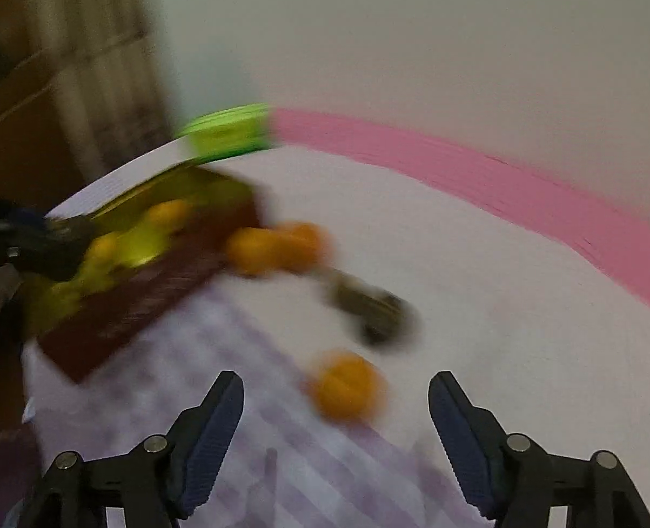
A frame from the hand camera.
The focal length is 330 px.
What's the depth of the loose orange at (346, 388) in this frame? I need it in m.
0.157 m
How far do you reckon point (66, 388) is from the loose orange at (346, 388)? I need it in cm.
22.8 cm
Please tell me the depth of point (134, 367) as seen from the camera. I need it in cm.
20.8 cm
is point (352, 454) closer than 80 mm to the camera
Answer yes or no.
no
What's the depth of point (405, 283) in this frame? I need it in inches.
9.6 in
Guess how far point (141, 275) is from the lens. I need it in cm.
21.6 cm
